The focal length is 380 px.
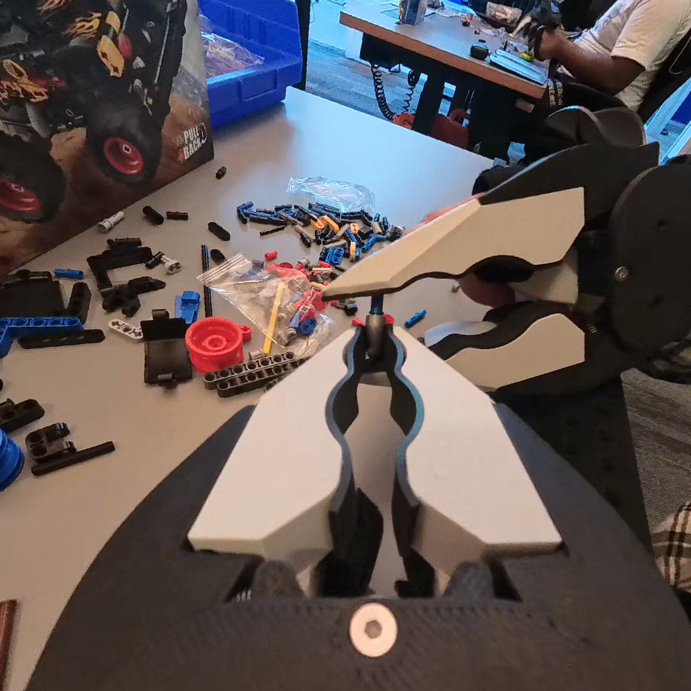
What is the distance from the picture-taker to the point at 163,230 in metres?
0.32

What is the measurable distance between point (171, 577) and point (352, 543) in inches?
5.33

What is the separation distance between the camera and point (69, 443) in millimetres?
188

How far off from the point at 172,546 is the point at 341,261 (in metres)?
0.28

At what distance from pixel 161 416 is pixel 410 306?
0.631 ft

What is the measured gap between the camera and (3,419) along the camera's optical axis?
0.19 meters

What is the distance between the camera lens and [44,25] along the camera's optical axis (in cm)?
23.5

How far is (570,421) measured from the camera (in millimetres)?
224

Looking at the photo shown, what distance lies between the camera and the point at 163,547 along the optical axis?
0.210ft

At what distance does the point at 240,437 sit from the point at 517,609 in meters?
0.06

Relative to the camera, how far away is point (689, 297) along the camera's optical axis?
14.7 cm

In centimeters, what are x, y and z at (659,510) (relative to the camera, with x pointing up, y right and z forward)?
(-49.1, 93.7, 101.2)

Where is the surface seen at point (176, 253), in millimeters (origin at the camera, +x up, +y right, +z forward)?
(68, -125, 303)

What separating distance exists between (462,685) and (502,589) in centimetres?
1.8

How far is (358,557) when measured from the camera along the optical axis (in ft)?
0.57

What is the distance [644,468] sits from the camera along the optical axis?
3.622 feet

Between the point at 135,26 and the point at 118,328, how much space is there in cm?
21.0

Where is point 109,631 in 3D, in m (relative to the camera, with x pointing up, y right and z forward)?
(-0.040, -0.033, 0.053)
